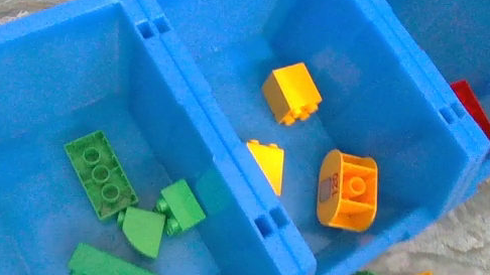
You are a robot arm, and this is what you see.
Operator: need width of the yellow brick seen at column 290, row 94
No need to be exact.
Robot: 4 cm
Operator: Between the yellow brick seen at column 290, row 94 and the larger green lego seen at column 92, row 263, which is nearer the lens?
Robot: The larger green lego
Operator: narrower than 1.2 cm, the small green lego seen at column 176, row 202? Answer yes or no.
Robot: No
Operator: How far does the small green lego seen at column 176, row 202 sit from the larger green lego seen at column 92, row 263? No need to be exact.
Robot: 7 cm
